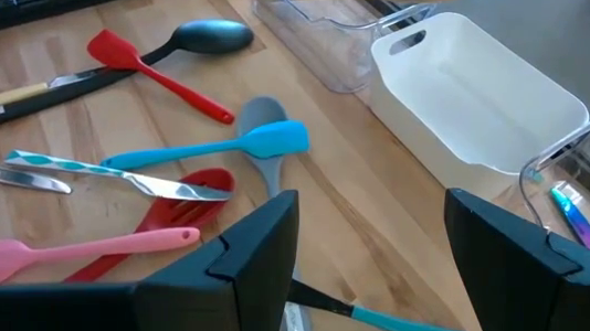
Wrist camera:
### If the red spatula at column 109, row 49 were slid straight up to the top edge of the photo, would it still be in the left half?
Yes

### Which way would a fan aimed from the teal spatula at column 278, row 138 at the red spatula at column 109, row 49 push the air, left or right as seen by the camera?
Left

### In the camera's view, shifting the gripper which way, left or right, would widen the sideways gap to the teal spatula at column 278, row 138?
Right

